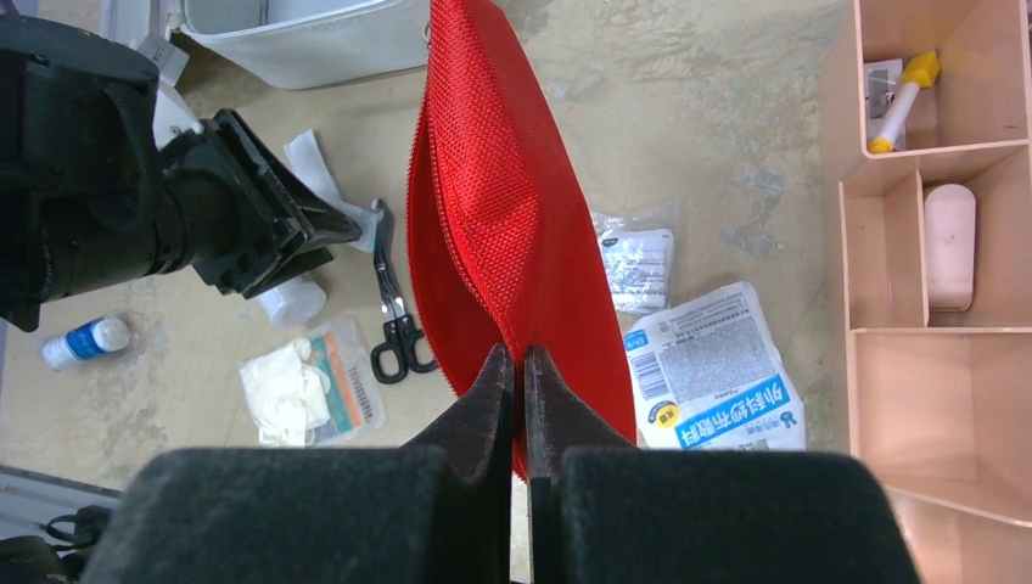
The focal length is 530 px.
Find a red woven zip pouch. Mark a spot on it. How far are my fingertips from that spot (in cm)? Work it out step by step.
Where the fingertips would meet: at (520, 354), depth ≈ 15.0 cm
Red woven zip pouch: at (510, 286), depth ≈ 12.9 cm
Ahead = object depth − fingertip depth = 12.9 − 15.0 = -2.1 cm
Right of the fingertips ≈ -0.2 cm
Down from the fingertips ≈ -1.9 cm
Straight-line distance = √(ahead² + right² + down²) = √((-2.1)² + (-0.2)² + (-1.9)²) = 2.8 cm
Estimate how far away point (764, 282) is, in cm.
33.3
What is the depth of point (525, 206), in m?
0.134
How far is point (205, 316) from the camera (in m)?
0.483
